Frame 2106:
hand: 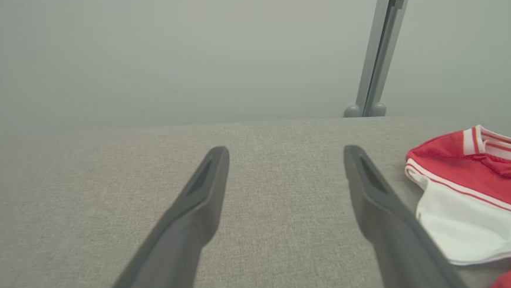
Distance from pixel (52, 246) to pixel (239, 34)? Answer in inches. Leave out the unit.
18.5

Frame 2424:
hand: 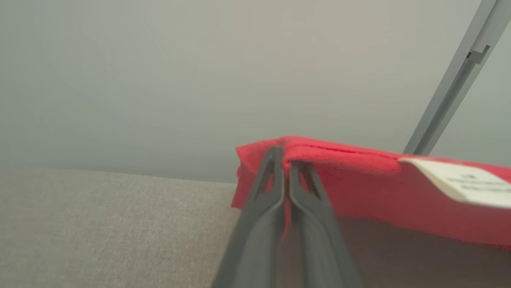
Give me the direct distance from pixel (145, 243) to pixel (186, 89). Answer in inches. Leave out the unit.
10.8

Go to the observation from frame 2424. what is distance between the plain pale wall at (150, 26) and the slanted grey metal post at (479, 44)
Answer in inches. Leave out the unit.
20.6

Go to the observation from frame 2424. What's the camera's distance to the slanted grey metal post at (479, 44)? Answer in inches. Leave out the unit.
17.3

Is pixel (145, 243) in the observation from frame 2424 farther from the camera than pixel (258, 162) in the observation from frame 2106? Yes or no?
No

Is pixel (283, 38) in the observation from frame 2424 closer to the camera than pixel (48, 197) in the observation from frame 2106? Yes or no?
No

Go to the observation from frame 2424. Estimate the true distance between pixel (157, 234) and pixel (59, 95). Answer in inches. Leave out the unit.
12.8

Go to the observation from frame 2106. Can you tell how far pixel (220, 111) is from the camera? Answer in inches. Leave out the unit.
26.2

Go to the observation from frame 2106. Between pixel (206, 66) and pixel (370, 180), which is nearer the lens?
pixel (370, 180)

